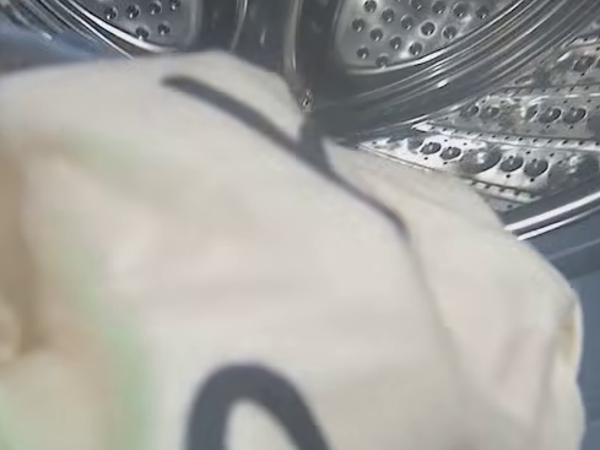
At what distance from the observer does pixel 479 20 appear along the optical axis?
16.09 inches

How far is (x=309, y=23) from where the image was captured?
15.56 inches

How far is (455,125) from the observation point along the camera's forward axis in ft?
1.358

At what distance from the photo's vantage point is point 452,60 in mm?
423

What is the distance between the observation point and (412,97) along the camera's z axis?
435 mm

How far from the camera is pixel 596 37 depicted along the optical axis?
37.3 cm

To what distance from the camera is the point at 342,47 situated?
1.348 ft
